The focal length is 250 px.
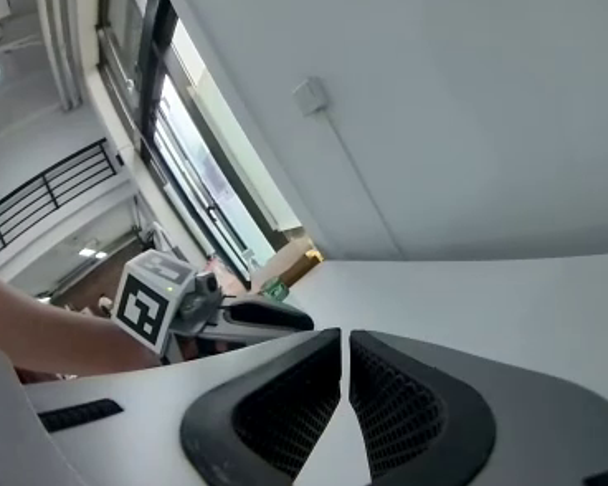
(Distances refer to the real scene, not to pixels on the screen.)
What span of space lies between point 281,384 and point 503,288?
0.423 m

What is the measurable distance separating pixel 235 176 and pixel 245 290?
1.785 metres

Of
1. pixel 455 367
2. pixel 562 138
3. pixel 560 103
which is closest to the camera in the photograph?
pixel 455 367

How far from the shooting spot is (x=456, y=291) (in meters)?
0.405

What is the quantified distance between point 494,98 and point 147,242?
4009 millimetres

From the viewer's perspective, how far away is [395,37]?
0.365 meters

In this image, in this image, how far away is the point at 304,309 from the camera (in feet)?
2.292

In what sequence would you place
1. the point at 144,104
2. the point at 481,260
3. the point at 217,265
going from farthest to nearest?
the point at 217,265 > the point at 144,104 > the point at 481,260

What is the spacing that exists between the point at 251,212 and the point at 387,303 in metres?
1.402

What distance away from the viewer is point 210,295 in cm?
26.9

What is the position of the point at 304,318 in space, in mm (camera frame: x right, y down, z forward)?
(0, 84, 278)

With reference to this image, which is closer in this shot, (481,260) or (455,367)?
(455,367)

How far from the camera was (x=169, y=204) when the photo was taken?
3488mm

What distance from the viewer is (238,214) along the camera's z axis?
2054 mm

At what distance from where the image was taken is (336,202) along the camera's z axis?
775 millimetres

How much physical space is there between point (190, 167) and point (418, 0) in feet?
7.480

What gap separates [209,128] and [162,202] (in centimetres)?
234.5

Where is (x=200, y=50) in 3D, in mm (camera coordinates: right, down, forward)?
(-404, -678, 736)

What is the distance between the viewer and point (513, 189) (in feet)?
1.262

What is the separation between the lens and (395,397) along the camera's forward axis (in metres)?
0.074

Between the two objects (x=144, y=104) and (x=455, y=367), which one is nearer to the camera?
(x=455, y=367)

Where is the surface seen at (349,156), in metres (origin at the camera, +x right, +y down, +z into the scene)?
(0.119, -0.232, 0.633)

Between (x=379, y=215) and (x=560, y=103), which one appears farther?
(x=379, y=215)
